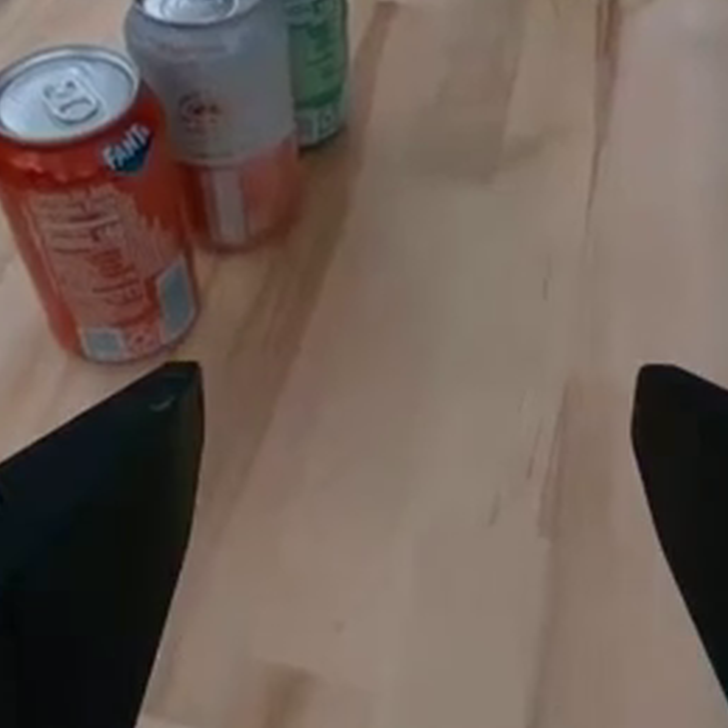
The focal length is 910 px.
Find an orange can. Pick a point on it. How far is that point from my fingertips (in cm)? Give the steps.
Where the fingertips would meet: at (429, 410), depth ≈ 11.0 cm
Orange can: at (91, 203), depth ≈ 30.7 cm
Ahead = object depth - fingertip depth = 30.7 - 11.0 = 19.7 cm
Right of the fingertips ≈ -9.6 cm
Down from the fingertips ≈ -3.6 cm
Total distance = sqrt(ahead^2 + right^2 + down^2) = sqrt(19.7^2 + (-9.6)^2 + (-3.6)^2) = 22.2 cm
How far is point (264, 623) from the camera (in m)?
0.31
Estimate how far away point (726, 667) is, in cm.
8.6
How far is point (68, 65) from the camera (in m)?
0.32
